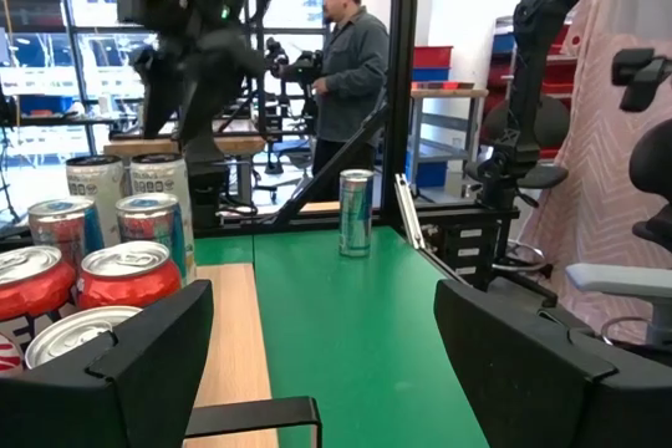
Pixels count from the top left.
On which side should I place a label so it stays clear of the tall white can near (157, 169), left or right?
right
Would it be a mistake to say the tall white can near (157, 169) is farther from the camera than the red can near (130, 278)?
no
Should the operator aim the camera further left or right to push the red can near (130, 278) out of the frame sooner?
right
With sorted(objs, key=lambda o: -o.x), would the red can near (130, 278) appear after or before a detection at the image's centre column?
after
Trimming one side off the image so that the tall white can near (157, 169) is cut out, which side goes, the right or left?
left
